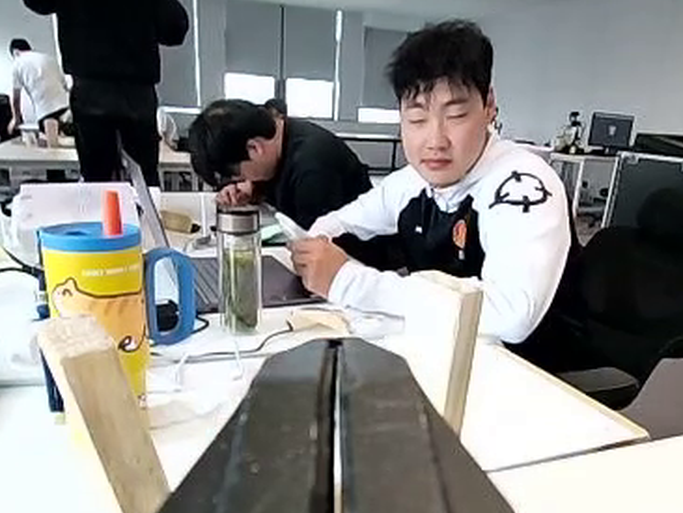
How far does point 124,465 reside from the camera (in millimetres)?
180

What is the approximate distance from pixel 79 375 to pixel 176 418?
16.60 inches

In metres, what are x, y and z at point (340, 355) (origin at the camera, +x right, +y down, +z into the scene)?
(0.000, 0.016, 0.089)

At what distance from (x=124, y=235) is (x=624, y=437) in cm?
51.5

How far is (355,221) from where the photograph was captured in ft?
4.309

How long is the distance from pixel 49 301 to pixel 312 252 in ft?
1.725

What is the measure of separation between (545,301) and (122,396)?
78.4 centimetres

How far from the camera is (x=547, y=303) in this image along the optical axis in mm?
870

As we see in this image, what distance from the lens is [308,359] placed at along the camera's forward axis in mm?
85

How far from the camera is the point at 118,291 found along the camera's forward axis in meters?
0.482

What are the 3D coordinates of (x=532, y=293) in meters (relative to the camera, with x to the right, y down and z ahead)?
(0.287, 0.058, 0.852)

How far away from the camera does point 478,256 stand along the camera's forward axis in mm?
1034

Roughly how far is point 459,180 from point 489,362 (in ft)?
1.451

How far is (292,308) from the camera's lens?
0.897m

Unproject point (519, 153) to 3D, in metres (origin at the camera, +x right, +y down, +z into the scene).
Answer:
(0.310, -0.175, 1.015)

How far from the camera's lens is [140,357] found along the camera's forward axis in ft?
1.683

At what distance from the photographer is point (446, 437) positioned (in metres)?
0.066
